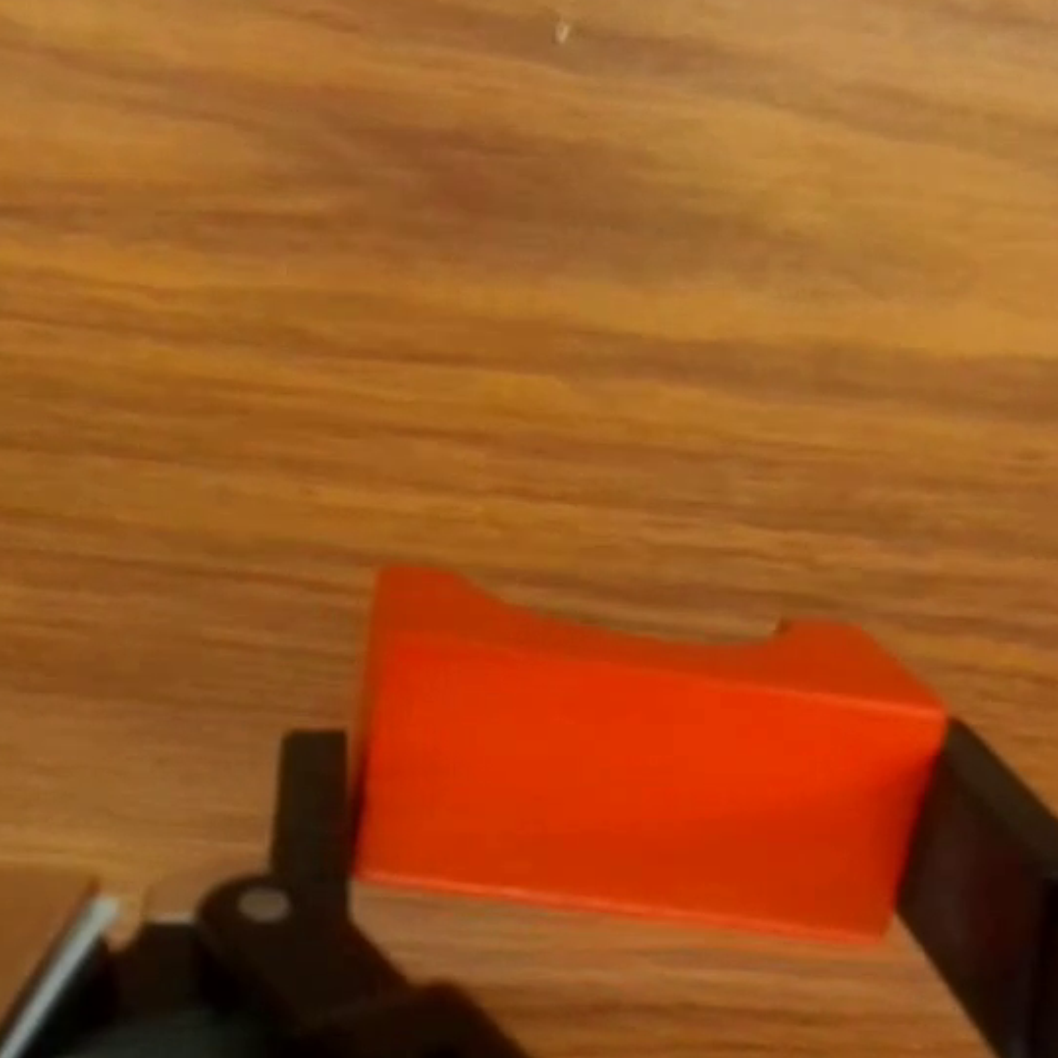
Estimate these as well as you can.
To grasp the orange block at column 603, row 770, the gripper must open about 2.9cm.
